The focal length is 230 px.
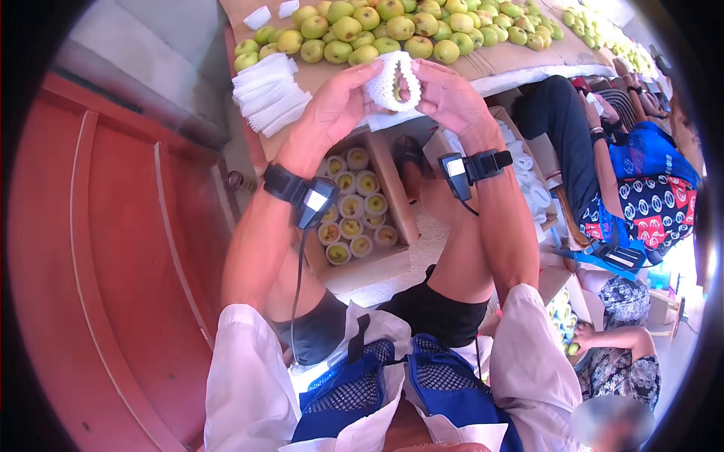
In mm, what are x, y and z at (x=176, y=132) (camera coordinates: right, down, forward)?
(-686, -382, 596)

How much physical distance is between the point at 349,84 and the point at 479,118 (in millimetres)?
170

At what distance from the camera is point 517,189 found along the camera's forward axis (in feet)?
0.872

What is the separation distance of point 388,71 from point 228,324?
367 mm

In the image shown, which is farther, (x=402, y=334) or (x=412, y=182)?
(x=412, y=182)

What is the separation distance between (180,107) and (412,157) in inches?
34.65

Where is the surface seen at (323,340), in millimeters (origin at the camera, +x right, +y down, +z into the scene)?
(-70, 209, 416)

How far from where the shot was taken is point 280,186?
0.867 ft

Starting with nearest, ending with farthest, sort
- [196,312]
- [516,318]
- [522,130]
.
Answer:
[516,318]
[196,312]
[522,130]

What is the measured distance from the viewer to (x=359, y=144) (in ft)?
2.409

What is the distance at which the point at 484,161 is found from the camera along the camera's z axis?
0.868ft

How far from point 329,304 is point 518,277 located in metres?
0.372

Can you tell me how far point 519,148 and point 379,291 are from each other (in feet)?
2.237

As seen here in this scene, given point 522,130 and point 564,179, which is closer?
point 564,179

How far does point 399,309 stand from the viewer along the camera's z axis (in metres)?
0.490

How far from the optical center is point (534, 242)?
26.6 centimetres

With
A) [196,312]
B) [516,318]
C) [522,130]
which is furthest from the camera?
[522,130]

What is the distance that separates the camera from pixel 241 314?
24.8 cm

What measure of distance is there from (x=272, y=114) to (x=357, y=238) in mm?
487

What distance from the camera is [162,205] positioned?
0.463 m

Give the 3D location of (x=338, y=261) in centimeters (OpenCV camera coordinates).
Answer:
(-7.0, 8.9, 75.6)

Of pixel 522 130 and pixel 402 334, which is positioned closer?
pixel 402 334

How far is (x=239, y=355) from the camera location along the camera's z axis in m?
0.201
